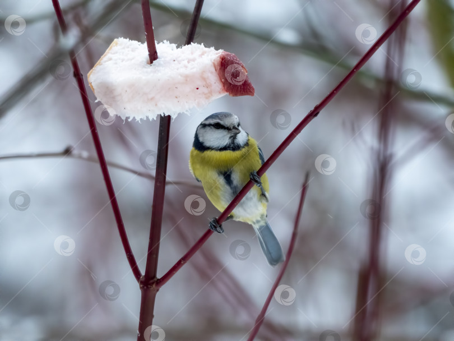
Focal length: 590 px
In reality, the small bird is 4.5 cm wide.
In camera coordinates, the small bird has a depth of 41.4 cm.
The longest side of the small bird is approximately 11.3 cm.
